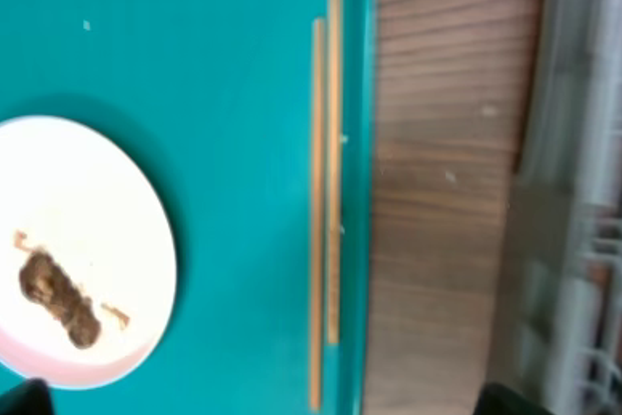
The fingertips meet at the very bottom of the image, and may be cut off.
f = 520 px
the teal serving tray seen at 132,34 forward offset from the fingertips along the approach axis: 27.5 cm
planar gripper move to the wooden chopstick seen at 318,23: 3.1 cm to the right; 5.0 cm up
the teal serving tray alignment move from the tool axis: 8.4 cm to the left; 4.1 cm up
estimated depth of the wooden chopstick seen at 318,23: 29.8 cm
